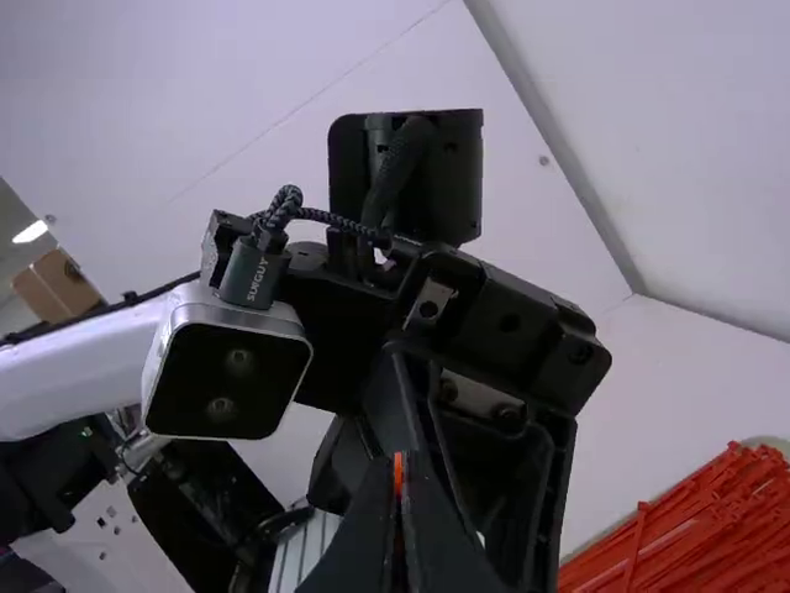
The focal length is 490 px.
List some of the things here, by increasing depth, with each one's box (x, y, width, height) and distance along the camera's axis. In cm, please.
red zip tie: [622, 502, 29, 91], 50.2 cm
cardboard box: [12, 250, 90, 74], 251.2 cm

